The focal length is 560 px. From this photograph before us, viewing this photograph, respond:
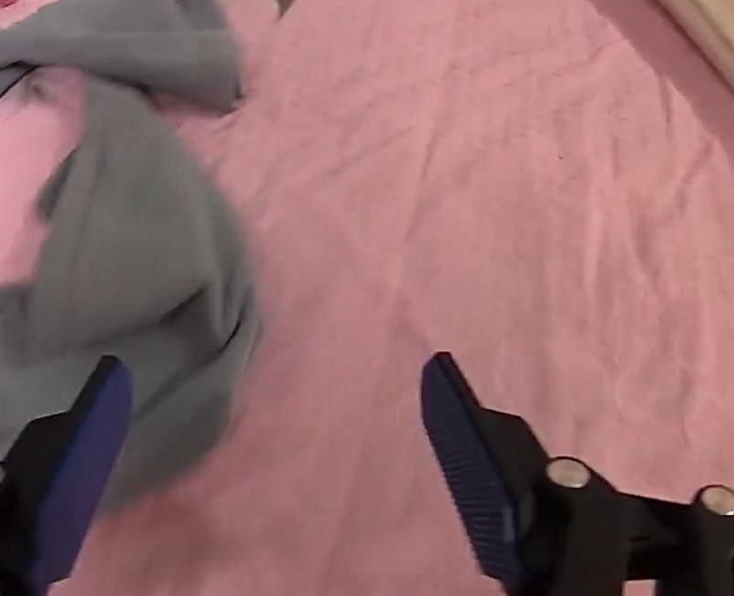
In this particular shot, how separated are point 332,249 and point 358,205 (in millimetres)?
22

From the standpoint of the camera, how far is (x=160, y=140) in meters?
0.219

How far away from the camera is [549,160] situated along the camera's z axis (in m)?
0.235

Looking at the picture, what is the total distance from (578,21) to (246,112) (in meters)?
0.196

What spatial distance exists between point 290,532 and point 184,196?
0.131 m

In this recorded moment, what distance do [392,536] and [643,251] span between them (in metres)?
0.151

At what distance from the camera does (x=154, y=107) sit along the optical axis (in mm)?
241

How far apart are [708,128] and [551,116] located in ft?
0.315

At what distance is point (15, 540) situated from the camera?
0.061m

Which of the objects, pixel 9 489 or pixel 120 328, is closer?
pixel 9 489

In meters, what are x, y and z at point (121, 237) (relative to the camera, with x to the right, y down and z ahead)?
(-0.087, -0.020, 0.186)

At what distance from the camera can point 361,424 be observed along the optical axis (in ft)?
0.631

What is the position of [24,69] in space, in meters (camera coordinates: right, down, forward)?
(-0.193, -0.128, 0.255)

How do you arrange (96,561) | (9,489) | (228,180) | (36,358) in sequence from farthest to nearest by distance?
(228,180)
(36,358)
(96,561)
(9,489)

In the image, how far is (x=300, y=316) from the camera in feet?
0.681

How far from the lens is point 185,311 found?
19.4cm

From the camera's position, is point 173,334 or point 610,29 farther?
point 610,29

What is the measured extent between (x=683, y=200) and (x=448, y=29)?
0.146 metres

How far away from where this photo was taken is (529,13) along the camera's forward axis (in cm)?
27.4

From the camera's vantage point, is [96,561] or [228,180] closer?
[96,561]

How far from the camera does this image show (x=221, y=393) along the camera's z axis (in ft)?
0.643

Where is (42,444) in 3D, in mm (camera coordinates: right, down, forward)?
(-51, 25, 77)

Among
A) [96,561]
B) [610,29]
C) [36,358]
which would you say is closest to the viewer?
[96,561]
